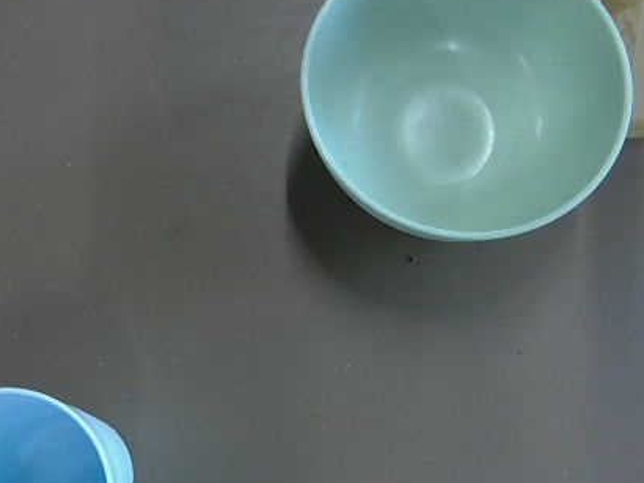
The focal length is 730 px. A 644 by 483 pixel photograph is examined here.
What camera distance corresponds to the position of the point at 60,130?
353 mm

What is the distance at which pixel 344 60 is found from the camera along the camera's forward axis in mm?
331

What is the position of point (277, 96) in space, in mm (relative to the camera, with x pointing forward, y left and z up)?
(362, 22, 72)

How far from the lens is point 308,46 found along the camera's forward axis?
30.5 centimetres

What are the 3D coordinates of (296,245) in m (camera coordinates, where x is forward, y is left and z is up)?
(0.345, 0.012, -0.002)

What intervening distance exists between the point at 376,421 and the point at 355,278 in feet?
0.218

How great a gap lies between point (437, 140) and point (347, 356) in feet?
0.363

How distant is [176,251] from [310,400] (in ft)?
0.308

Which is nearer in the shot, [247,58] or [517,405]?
[517,405]

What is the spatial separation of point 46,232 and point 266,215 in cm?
10.6

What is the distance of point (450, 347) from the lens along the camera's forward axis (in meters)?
0.337

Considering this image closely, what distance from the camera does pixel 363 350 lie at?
0.335 metres

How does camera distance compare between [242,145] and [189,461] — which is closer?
[189,461]

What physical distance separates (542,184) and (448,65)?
0.077m

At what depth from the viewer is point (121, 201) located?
1.135 ft

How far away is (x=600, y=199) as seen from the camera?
357 millimetres

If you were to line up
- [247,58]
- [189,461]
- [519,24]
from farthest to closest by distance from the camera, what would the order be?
[247,58], [519,24], [189,461]

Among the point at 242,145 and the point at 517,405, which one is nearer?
the point at 517,405

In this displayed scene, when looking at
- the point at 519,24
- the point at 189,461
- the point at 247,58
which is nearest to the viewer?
the point at 189,461

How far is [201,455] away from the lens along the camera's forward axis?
1.050 ft

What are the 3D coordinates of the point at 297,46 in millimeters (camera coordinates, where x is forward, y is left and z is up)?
(369, 12, 98)

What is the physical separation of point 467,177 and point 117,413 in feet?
0.639

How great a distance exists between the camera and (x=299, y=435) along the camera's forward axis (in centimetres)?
32.4
